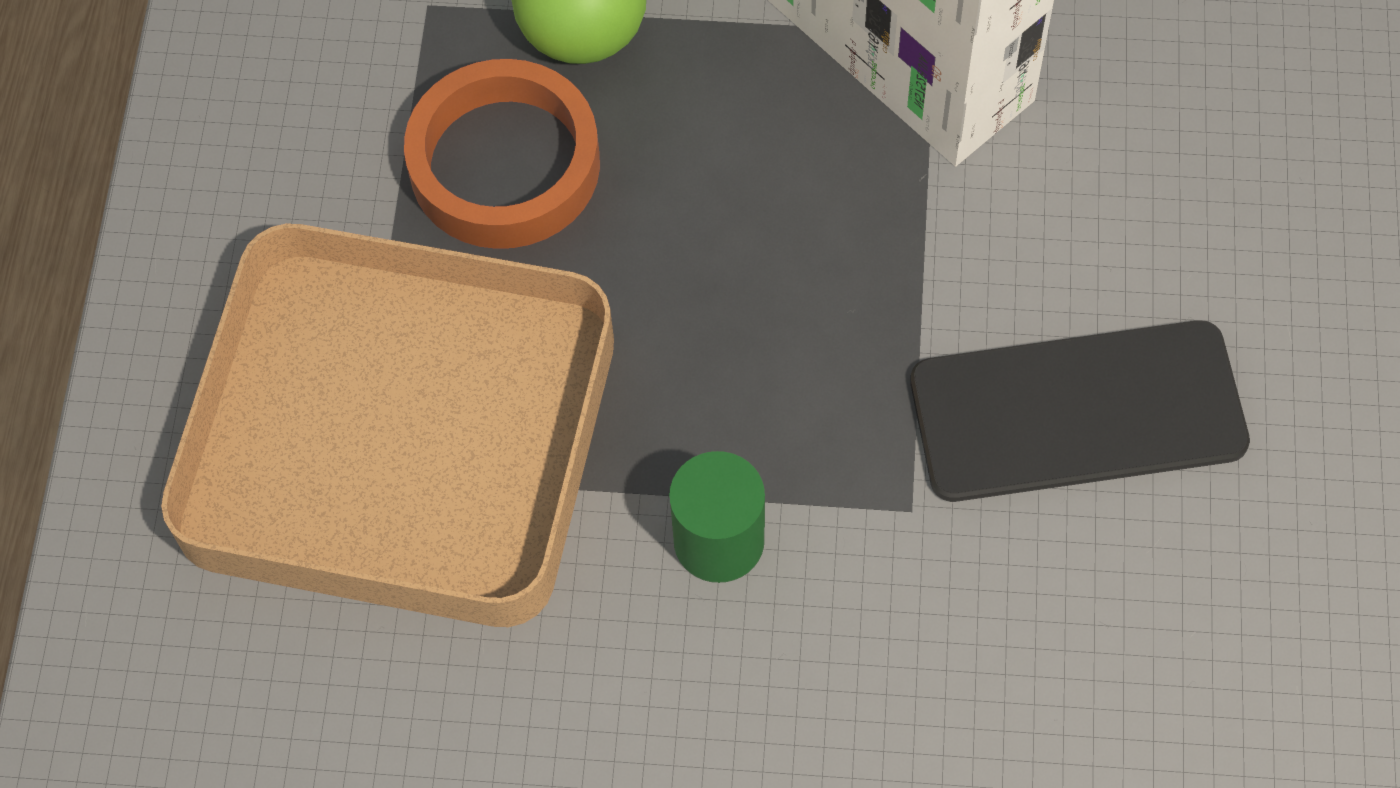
So how far away from us is the tray at (392,424) in this picture? [cm]
The tray at (392,424) lies at roughly 116.6 centimetres from the camera.

Checking: how far is the phone at (1078,410) from my camera right now? [cm]
The camera depth at the phone at (1078,410) is 115.5 centimetres.

Is the cylinder at (718,516) more distant from the camera than 50 centimetres?
yes

Looking at this photo, what's the depth of the point at (161,734)? [cm]
The point at (161,734) lies at roughly 110.6 centimetres from the camera.

what depth is the point at (40,93) at
[cm]
The camera sees the point at (40,93) at a depth of 228.9 centimetres.

distance from the point at (161,734) to the cylinder at (718,516)? [cm]
The vector from the point at (161,734) to the cylinder at (718,516) has a length of 27.5 centimetres.

does the point at (1125,202) sit further than 170 centimetres away from the lens
no

